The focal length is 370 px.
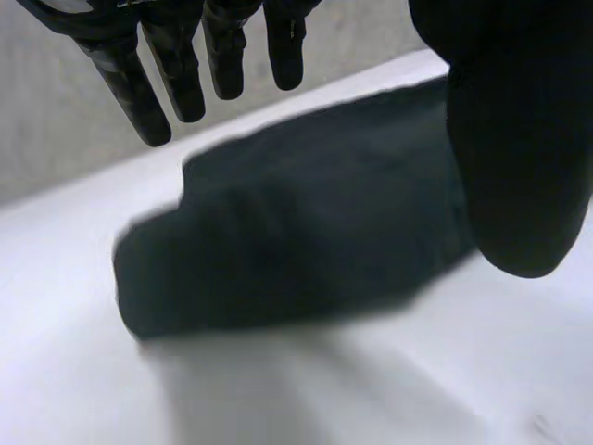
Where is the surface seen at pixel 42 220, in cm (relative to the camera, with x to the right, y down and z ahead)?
(-36.3, -0.8, 51.2)

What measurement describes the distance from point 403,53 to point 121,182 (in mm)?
707

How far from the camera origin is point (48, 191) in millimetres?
589

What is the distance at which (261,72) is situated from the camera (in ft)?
2.330

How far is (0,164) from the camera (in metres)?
0.547

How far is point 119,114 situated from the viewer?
1.991ft

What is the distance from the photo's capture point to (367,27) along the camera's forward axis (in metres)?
0.800

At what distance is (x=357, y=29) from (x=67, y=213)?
0.675 metres

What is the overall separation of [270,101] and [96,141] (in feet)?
1.083

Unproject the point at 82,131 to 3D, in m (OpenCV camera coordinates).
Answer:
(-0.351, -0.154, 0.588)

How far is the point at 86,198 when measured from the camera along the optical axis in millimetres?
547

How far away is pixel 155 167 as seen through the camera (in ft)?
1.945

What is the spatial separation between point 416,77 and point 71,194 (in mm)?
663

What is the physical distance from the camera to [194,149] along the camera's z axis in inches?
24.96

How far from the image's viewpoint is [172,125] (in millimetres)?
654

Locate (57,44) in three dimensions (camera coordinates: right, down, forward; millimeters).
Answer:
(-357, -269, 537)
